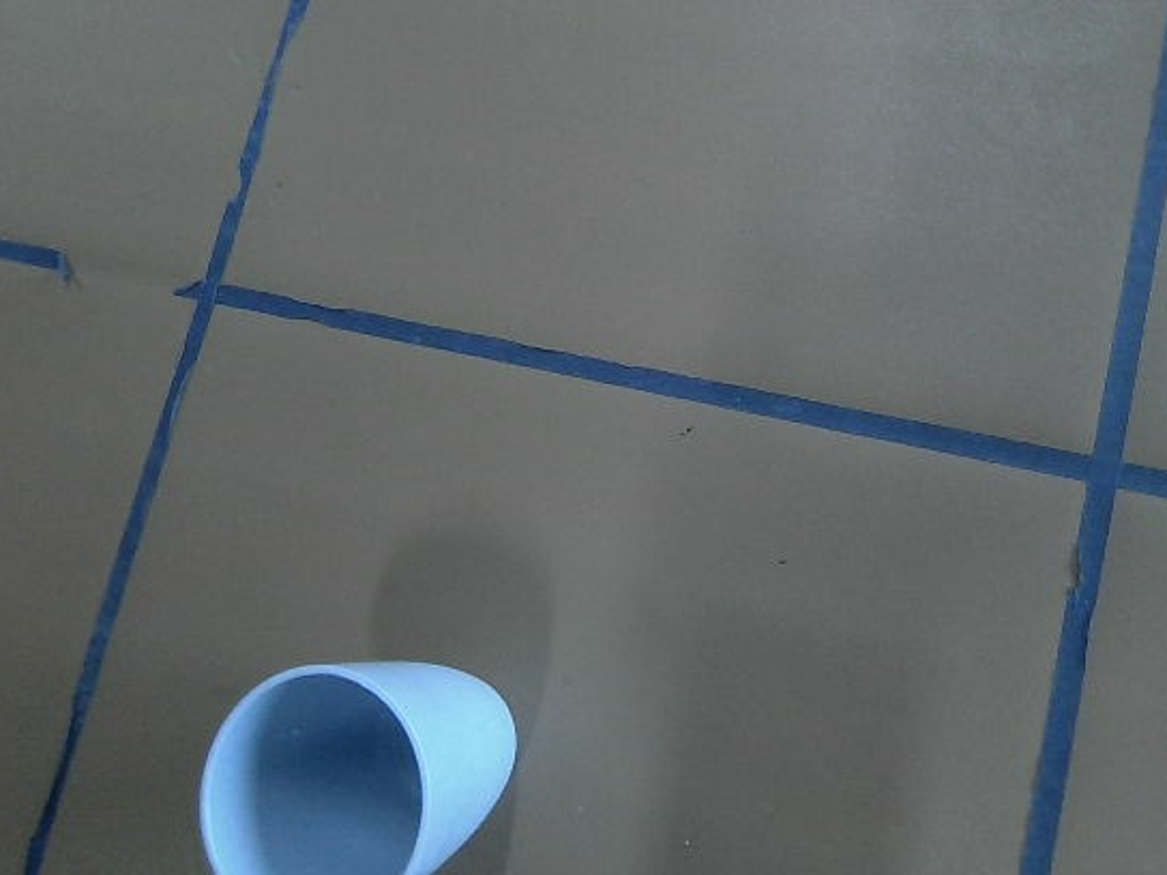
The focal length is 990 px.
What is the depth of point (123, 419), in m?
0.463
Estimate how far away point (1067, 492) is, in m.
0.368
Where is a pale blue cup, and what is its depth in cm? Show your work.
Pixel: (346, 768)
Edges: (204, 768), (511, 768)
Size in pixels = 511 - 204 = 307 px
True size: about 11.1 cm
Depth = focal length * true size / size in pixels = 990 * 11.1 / 307 = 35.8 cm
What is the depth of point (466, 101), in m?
0.457
